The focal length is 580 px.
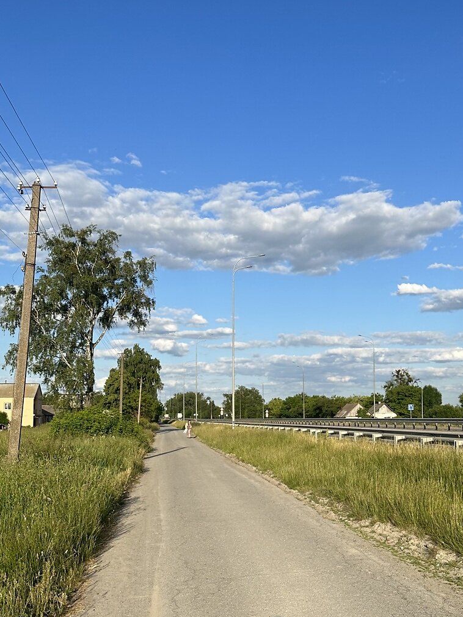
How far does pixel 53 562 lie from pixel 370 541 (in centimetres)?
451

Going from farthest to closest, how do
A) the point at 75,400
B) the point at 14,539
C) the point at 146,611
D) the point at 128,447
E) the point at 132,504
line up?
the point at 75,400
the point at 128,447
the point at 132,504
the point at 14,539
the point at 146,611

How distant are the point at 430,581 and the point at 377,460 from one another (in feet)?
28.6

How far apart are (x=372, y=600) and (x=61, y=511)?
5.12 metres

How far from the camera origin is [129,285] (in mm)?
43091

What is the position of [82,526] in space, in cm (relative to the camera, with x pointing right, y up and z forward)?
(-223, -327, 856)

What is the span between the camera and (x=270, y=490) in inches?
592

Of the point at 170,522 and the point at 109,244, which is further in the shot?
the point at 109,244

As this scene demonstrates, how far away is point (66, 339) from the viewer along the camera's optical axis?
1567 inches

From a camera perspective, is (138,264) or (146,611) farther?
(138,264)

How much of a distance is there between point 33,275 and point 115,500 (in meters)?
7.66

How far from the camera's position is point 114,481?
13761 mm

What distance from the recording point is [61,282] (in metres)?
40.6

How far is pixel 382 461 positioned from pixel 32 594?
10645 mm

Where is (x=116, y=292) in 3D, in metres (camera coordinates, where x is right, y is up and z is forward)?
(-8.20, 0.99, 42.86)

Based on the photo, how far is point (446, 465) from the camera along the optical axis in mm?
11709

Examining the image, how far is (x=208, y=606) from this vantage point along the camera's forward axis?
568cm

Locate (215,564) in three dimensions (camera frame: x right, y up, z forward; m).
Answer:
(-0.22, -3.37, 7.36)

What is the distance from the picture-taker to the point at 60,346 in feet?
130

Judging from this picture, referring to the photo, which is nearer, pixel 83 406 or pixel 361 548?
pixel 361 548

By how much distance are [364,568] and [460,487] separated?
367 centimetres

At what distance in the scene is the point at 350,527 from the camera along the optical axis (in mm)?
9451

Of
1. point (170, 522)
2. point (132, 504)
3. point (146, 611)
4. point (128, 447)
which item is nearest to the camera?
point (146, 611)
